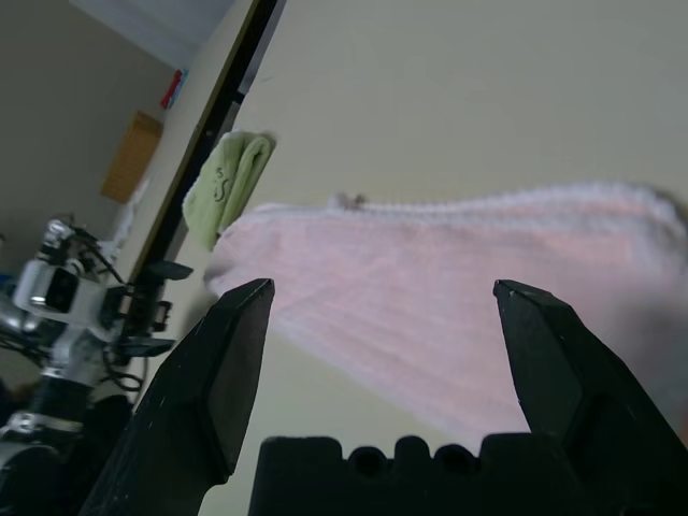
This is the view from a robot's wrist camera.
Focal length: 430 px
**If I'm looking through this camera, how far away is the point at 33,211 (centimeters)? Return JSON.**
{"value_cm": 191.4}

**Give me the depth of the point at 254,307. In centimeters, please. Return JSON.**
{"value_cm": 11.0}

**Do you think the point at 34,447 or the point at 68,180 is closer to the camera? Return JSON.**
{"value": "point at 34,447"}

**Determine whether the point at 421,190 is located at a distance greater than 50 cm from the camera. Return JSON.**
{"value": false}

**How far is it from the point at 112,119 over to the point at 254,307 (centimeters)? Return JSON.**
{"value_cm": 233.1}

